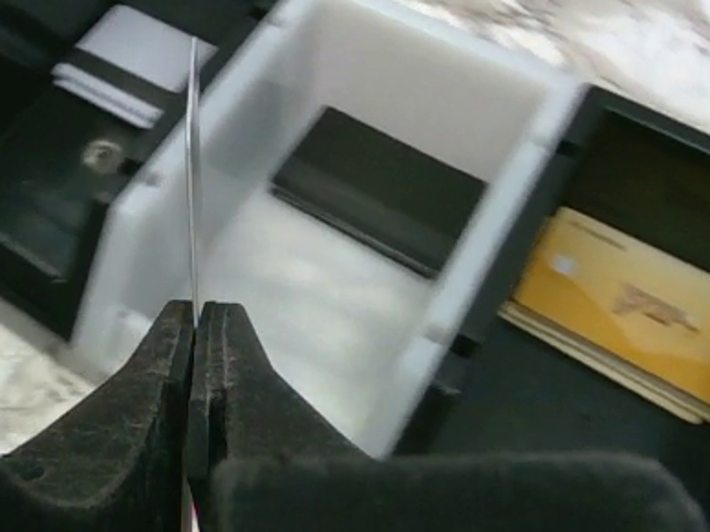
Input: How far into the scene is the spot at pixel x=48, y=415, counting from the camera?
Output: 0.312 metres
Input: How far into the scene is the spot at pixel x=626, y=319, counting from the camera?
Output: 0.343 metres
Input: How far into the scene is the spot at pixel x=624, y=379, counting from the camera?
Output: 0.340 metres
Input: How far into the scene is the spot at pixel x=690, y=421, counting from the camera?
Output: 0.337 metres
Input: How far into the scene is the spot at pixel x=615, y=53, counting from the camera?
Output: 0.428 metres
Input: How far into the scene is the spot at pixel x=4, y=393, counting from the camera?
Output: 0.313 metres
